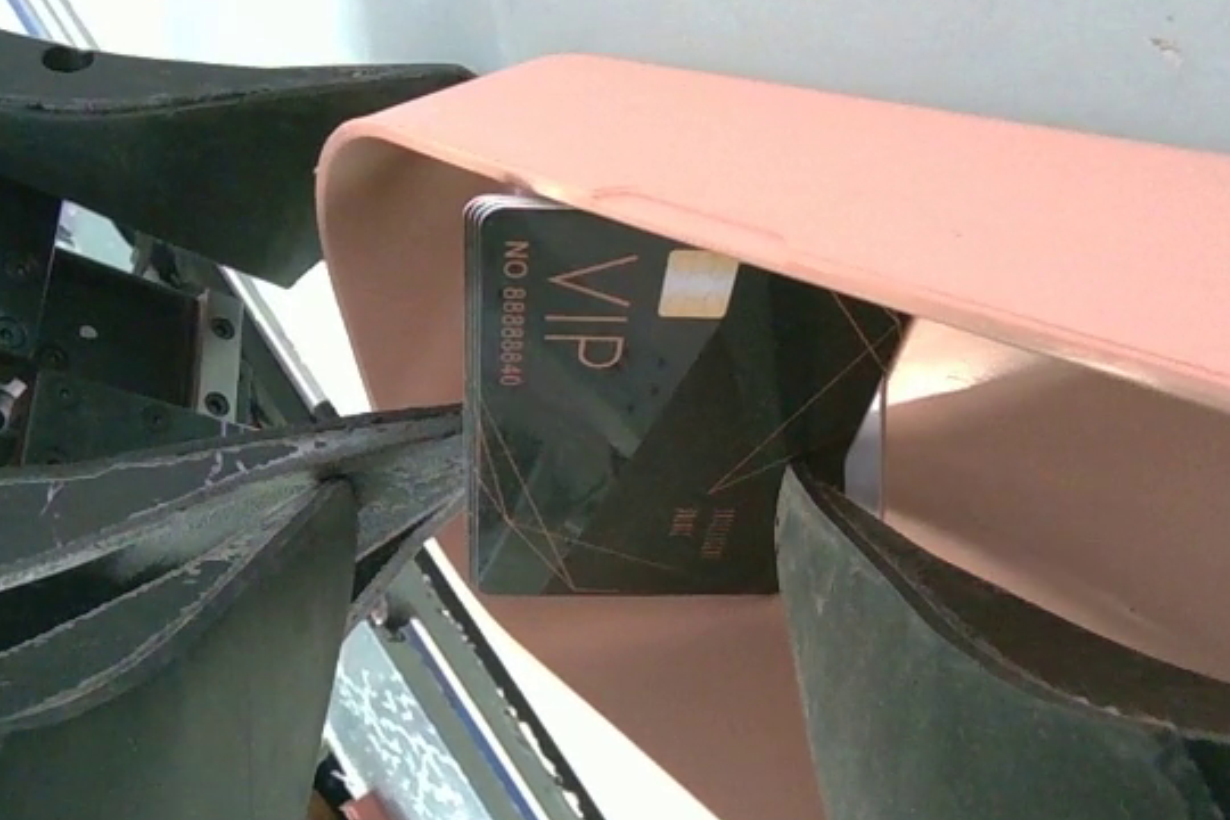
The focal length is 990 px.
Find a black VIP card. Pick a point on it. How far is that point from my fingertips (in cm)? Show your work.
Where the fingertips would meet: at (562, 492), depth ≈ 14.9 cm
Black VIP card: at (675, 370), depth ≈ 13.2 cm
Forward = object depth - fingertip depth = 13.2 - 14.9 = -1.7 cm
Right of the fingertips ≈ 1.5 cm
Down from the fingertips ≈ -1.8 cm
Straight-line distance = sqrt(forward^2 + right^2 + down^2) = sqrt((-1.7)^2 + 1.5^2 + (-1.8)^2) = 2.9 cm
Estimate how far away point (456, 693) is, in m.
0.413
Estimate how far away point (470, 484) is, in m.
0.145
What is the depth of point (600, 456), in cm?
14.1
